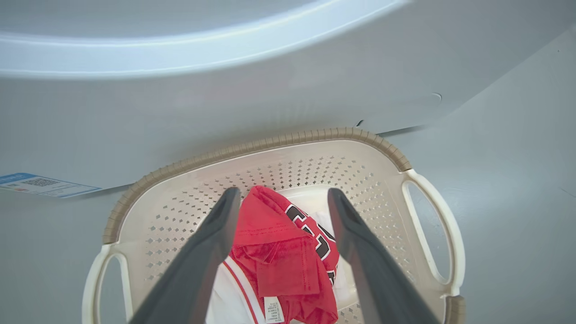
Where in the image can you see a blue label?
[40,184]

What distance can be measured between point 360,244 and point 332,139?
6.51 inches

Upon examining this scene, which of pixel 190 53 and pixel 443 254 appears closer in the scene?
pixel 190 53

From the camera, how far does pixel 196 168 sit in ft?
0.723

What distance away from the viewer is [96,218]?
0.330 meters

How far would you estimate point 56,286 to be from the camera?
0.303 m

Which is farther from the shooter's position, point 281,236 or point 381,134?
point 381,134

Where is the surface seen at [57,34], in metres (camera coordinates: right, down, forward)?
(-0.121, -0.065, 0.108)

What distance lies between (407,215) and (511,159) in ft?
1.129

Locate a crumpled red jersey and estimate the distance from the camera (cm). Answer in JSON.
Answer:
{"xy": [270, 234], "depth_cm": 25.2}

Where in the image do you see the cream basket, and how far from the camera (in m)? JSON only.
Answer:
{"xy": [270, 143], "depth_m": 0.222}

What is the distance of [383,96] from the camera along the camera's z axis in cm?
24.0

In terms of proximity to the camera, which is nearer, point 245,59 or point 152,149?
point 245,59

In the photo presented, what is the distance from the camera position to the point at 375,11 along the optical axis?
0.129 m

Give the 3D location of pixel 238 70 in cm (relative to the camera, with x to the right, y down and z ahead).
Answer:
(-3.2, -5.7, 14.5)

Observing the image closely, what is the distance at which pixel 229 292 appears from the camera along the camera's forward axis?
0.928 feet

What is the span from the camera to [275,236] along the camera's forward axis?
0.250 meters

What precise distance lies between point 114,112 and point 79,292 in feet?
1.074

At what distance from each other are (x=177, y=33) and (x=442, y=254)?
1.395ft

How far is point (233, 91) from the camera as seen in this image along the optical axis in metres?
0.165
